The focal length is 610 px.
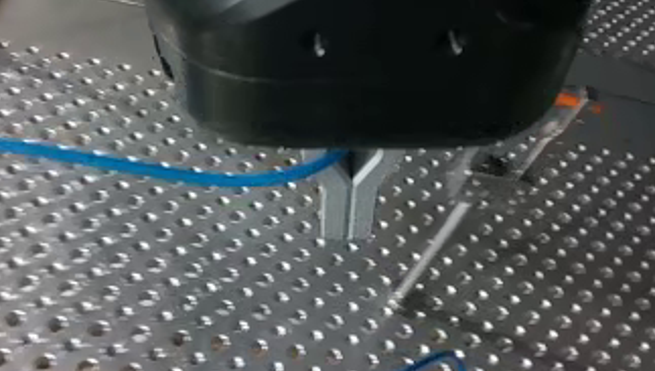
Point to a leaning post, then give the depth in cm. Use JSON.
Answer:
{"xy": [439, 244], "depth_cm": 30.9}

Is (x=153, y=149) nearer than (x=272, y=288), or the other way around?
(x=272, y=288)

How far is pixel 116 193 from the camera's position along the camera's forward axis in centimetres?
35.3

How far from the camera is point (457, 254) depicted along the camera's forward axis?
0.392 metres

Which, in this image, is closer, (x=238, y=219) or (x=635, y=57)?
(x=238, y=219)

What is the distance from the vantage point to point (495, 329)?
0.361m

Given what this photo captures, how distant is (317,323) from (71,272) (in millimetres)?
132

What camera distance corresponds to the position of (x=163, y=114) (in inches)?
15.68

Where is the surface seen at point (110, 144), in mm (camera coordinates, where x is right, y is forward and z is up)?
(-134, 374, 25)

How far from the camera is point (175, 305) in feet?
1.050

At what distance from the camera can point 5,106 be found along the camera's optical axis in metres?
0.372

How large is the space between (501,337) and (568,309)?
0.176 ft

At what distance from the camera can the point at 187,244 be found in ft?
1.127

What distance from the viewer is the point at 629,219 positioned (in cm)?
44.3

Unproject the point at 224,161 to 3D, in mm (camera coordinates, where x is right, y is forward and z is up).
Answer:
(-65, 386, 15)

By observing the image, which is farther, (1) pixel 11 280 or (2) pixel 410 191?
(2) pixel 410 191

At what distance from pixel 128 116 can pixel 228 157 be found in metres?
0.070

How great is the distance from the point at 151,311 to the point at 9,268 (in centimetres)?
7.6

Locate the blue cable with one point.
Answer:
(74,155)
